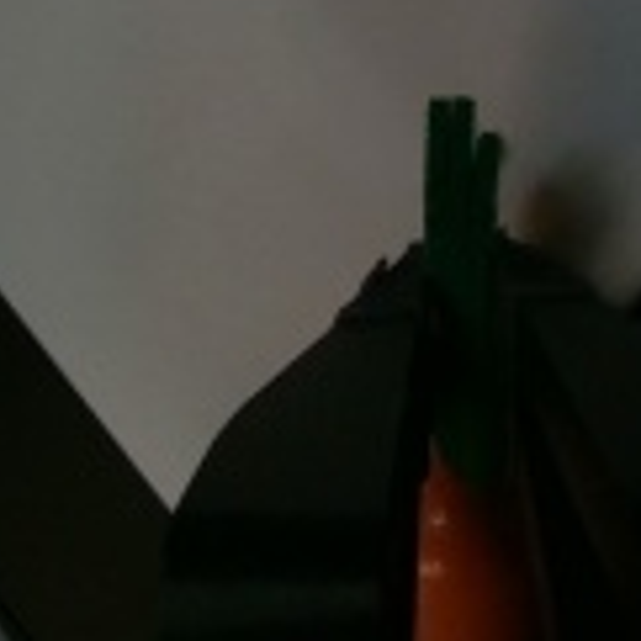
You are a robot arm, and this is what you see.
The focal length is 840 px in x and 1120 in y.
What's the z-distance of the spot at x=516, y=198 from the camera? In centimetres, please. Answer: About 16.3 centimetres
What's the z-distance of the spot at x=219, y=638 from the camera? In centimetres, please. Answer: About 7.6 centimetres
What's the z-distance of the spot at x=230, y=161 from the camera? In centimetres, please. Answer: About 19.4 centimetres
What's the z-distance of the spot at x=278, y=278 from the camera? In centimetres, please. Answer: About 19.9 centimetres
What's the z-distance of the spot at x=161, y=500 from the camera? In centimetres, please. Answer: About 24.5 centimetres
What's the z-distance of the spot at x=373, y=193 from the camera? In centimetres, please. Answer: About 17.8 centimetres
